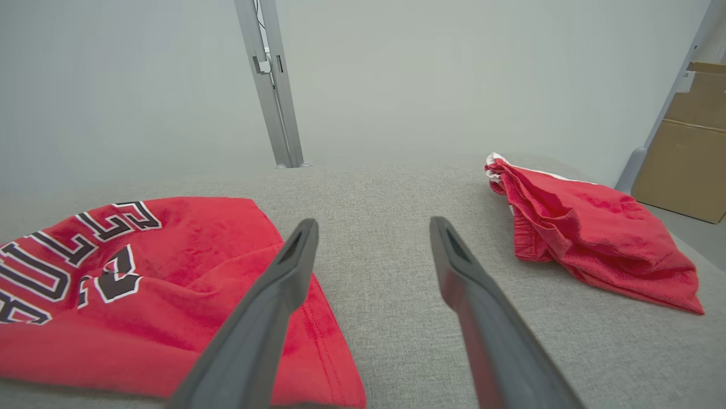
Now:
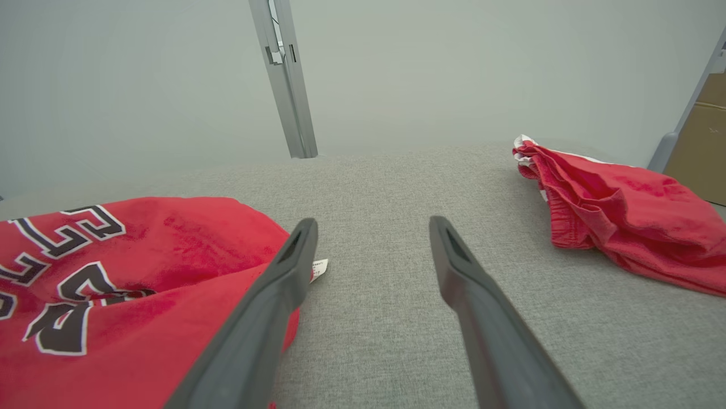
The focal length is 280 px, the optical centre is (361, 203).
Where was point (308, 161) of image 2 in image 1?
[293, 171]
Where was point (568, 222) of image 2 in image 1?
[529, 238]
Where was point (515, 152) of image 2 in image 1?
[487, 169]
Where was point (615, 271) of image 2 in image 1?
[571, 283]
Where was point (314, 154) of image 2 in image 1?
[300, 164]
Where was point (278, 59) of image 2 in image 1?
[265, 68]
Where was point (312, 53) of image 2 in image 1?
[299, 65]
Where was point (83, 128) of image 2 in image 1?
[65, 131]
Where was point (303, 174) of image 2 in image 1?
[287, 184]
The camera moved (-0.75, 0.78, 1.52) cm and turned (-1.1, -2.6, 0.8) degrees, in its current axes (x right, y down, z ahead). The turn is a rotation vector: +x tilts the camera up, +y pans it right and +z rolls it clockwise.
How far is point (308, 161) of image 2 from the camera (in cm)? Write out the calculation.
Same point in image 1: (293, 171)
Lens distortion: small
With the camera's turn undone = (293, 171) rotated by (1.1, 2.6, -0.8) degrees = (306, 167)
Parallax in y = 167 − 161 = 6 px, too small to triangulate
Depth ≈ 42.9 cm
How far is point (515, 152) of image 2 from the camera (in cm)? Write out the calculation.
Same point in image 1: (487, 169)
Lens distortion: small
With the camera's turn undone = (487, 169) rotated by (1.1, 2.6, -0.8) degrees = (502, 161)
Parallax in x = 502 − 515 = -13 px
Pixels from centre = 502 − 361 = 141 px
Depth = (focal length × move right − pixels from centre × move ahead) / parallax = (280 × (-0.75) − 141 × 1.52) / (-13) = (-210 − 214.32) / (-13) = -424.32 / (-13) = 32.6 cm
